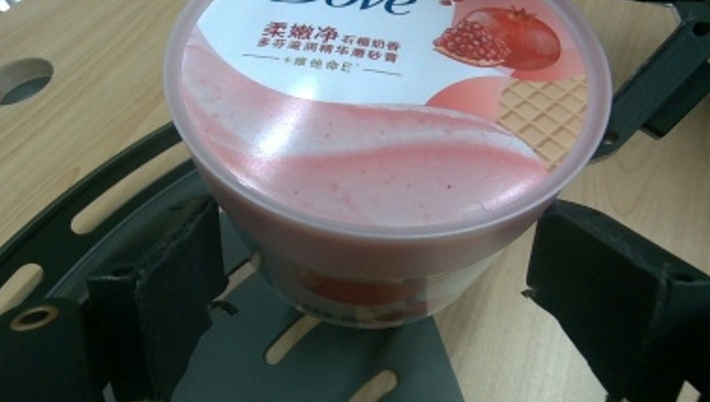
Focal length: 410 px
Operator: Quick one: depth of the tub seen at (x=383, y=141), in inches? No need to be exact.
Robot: The camera is 3 inches from the tub seen at (x=383, y=141).
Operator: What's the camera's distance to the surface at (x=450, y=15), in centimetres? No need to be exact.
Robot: 8 centimetres, roughly.
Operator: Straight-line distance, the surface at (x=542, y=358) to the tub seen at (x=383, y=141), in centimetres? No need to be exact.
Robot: It's about 15 centimetres.
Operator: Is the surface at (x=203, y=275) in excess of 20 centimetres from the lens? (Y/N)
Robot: N
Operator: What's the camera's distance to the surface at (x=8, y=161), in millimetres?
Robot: It's about 236 millimetres away.
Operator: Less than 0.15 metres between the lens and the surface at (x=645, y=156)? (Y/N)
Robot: N
